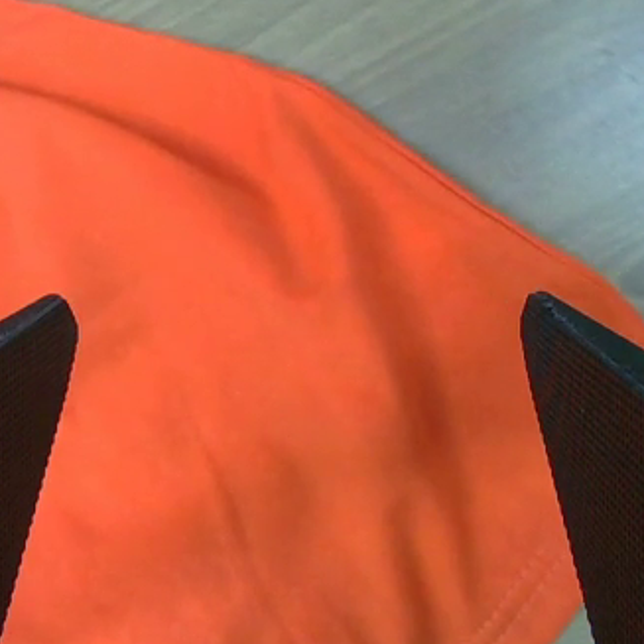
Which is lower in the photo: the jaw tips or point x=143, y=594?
point x=143, y=594
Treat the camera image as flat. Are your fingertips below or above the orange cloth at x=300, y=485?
above
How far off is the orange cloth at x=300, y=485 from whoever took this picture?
10.0 inches
